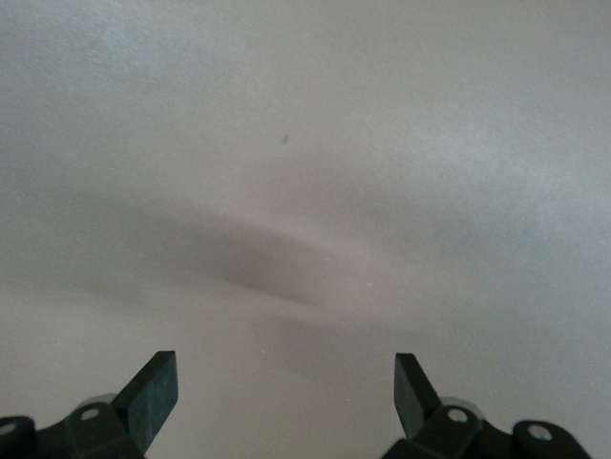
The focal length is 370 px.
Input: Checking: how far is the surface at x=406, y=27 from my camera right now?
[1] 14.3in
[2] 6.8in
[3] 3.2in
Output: 2
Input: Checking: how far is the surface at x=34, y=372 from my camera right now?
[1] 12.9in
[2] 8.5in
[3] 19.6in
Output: 2
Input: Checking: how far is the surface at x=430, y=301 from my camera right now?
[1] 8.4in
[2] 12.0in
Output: 1
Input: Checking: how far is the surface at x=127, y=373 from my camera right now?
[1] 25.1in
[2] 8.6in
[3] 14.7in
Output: 2
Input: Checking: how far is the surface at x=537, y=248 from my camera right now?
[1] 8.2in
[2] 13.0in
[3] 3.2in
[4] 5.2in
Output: 1
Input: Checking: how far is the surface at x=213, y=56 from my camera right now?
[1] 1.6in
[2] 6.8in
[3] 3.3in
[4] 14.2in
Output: 2
